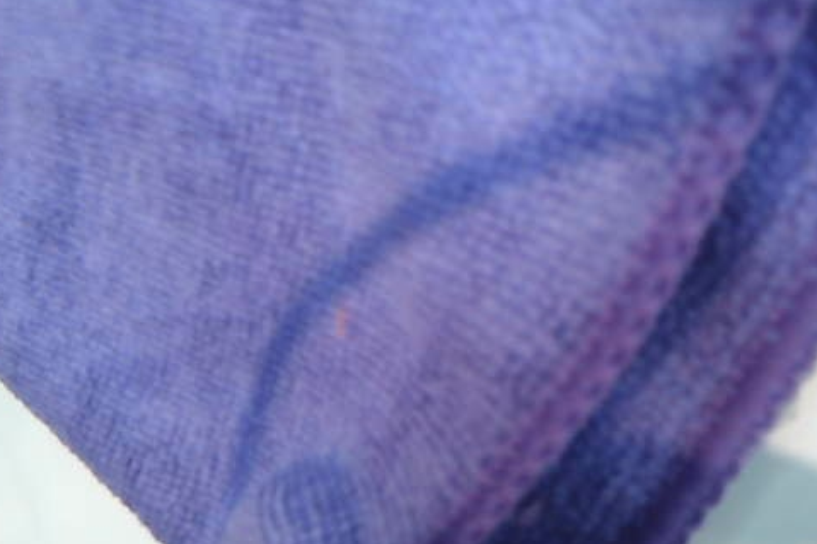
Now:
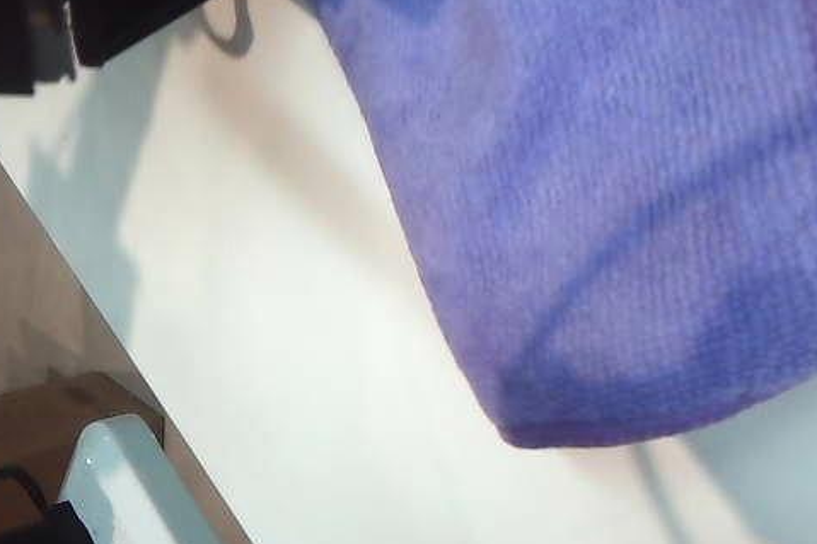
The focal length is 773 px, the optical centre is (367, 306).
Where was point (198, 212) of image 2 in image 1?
out of view
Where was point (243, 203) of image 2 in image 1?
out of view
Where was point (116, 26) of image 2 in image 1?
out of view
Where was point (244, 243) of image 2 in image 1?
out of view
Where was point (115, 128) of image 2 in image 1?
out of view
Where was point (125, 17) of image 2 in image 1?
out of view
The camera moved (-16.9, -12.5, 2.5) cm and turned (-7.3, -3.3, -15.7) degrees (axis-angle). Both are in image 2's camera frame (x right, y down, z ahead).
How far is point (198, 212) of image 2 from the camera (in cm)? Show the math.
In image 1: out of view, so can't triangulate
Depth ≈ 28.8 cm
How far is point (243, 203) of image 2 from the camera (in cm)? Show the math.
In image 1: out of view, so can't triangulate
Depth ≈ 26.9 cm
